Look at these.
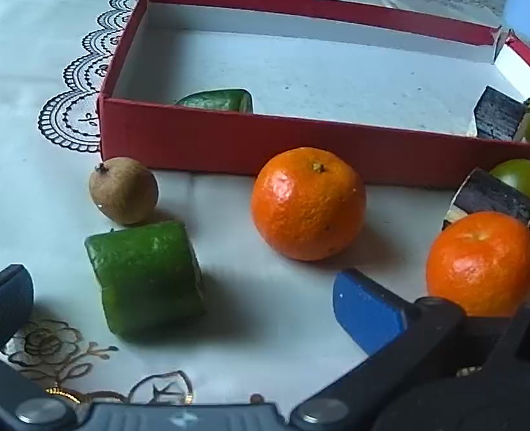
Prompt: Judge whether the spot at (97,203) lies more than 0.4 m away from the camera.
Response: no

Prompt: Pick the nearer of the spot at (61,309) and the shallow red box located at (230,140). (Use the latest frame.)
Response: spot at (61,309)

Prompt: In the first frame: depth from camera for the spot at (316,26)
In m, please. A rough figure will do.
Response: 0.36

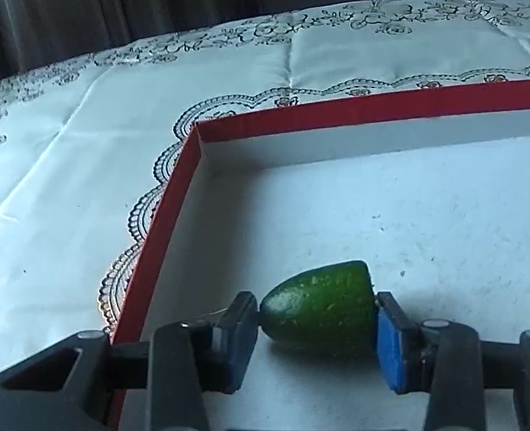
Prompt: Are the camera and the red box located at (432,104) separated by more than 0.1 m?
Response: yes

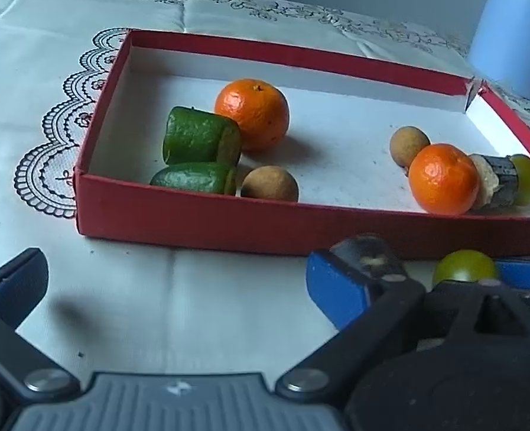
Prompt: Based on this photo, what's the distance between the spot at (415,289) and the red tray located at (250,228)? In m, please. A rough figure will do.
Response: 0.09

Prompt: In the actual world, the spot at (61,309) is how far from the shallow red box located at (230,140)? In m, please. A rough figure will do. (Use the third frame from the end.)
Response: 0.10

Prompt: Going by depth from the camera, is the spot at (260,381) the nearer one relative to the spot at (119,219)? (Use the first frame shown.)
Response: yes

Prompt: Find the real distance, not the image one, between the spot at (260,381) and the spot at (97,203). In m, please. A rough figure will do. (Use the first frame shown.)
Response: 0.09

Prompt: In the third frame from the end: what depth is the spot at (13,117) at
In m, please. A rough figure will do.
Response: 0.23

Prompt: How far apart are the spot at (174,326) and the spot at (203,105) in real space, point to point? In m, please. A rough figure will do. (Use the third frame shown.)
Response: 0.18

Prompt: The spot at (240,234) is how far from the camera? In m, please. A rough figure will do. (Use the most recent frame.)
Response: 0.19

